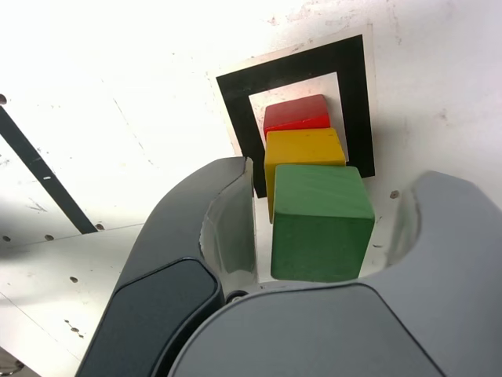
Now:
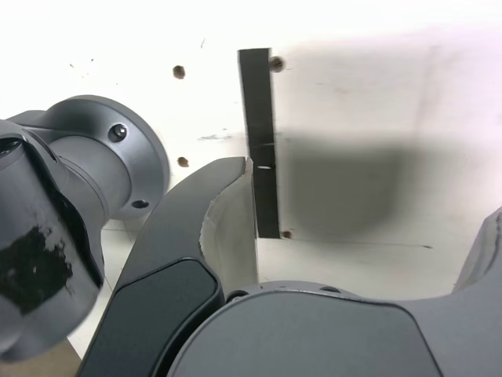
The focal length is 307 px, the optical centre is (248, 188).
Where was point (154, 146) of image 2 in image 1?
out of view
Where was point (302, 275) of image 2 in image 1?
hidden
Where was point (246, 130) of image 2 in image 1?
[16, 152]
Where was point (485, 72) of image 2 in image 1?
[138, 67]
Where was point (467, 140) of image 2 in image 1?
[165, 120]
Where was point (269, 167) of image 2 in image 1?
[50, 177]
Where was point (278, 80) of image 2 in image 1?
[10, 110]
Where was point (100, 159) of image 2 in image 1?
out of view
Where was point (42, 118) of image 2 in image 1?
out of view
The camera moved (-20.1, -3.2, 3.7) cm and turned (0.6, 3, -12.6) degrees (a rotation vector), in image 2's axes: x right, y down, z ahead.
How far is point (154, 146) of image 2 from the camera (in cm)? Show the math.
In image 1: out of view, so can't triangulate
Depth ≈ 22.4 cm
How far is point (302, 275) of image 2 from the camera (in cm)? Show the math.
In image 1: hidden, so can't triangulate
Depth ≈ 28.0 cm
